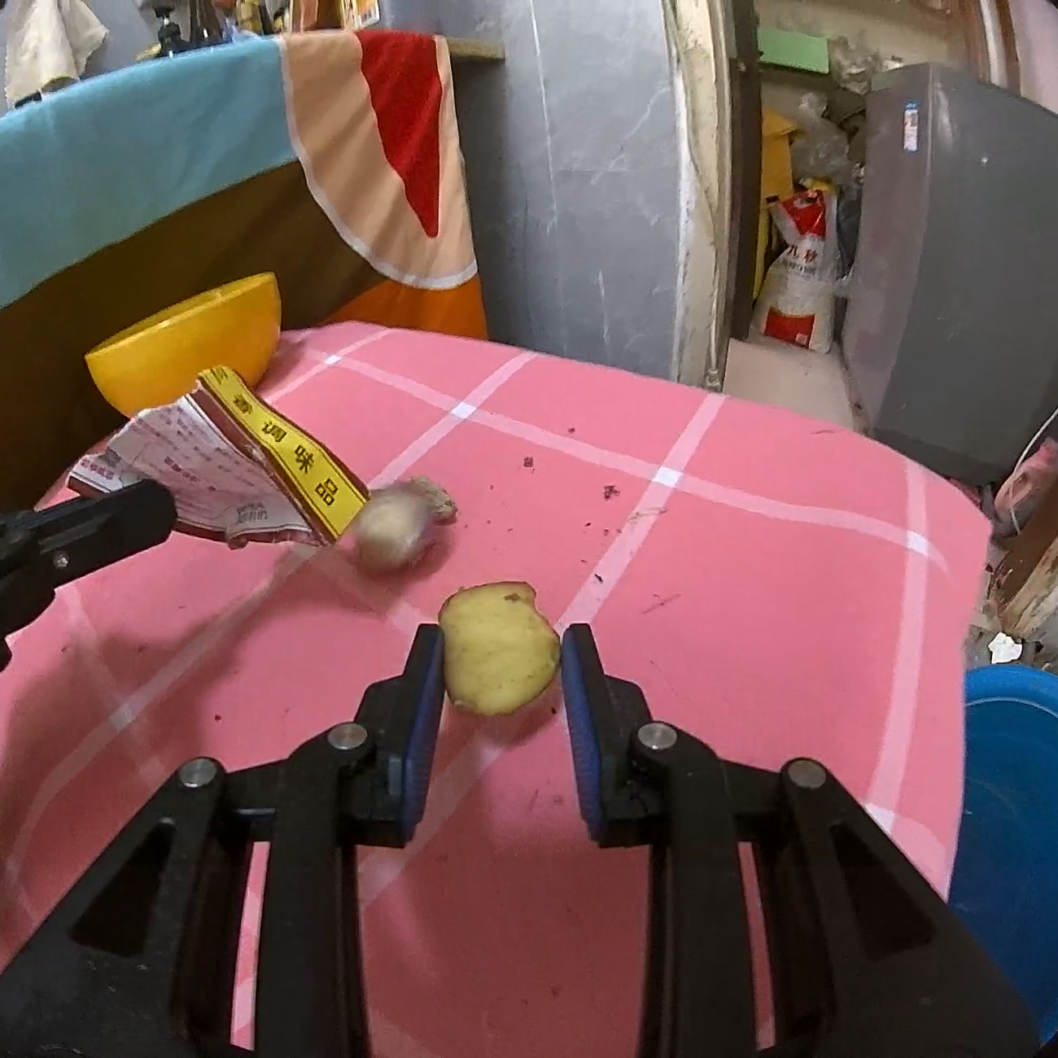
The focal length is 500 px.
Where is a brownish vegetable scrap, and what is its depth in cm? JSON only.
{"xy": [399, 526], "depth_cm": 16.6}
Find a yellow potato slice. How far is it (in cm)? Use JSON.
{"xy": [500, 657], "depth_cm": 10.9}
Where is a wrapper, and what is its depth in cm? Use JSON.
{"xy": [224, 473], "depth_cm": 11.7}
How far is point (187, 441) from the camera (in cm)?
10.6
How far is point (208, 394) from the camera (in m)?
0.102
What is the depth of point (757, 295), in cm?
121.3
